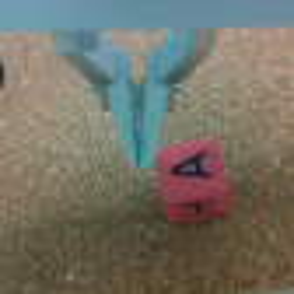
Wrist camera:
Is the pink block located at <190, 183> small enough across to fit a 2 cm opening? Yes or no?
No.
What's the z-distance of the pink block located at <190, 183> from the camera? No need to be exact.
19 cm.
